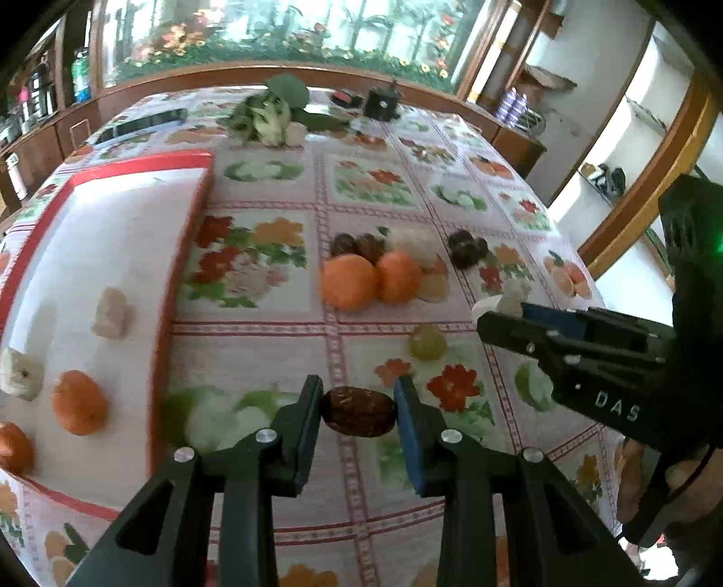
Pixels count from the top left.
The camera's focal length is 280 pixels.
Suppose a depth-based mist overlay is applied to the picture. Which of the green grape at (427, 344) or the brown date at (357, 411) would be hidden more by the mist?
A) the green grape
B) the brown date
Answer:
A
Turn this picture through a half turn: is the red-rimmed white tray at (180, 267) then on the left or right of it?
A) right
B) left
Answer:
A
